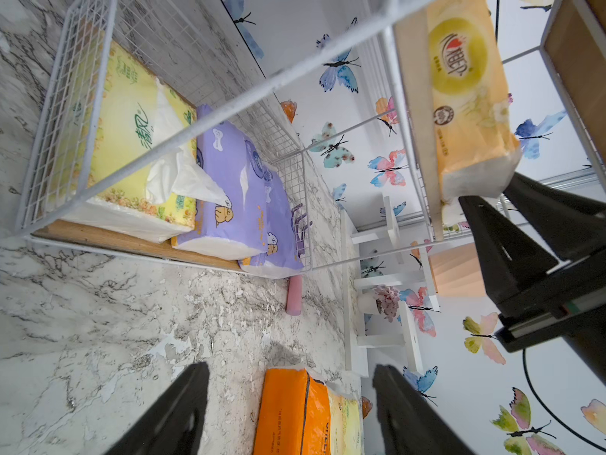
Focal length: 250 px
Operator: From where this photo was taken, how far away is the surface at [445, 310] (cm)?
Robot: ~76.1 centimeters.
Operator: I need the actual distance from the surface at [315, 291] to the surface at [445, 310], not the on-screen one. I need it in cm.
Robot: ~44.1 centimeters.
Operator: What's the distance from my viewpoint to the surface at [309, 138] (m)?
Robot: ~0.735 meters.
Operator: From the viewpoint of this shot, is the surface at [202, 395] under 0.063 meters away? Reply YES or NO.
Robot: NO.
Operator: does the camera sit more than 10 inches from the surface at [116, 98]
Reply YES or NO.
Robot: NO.
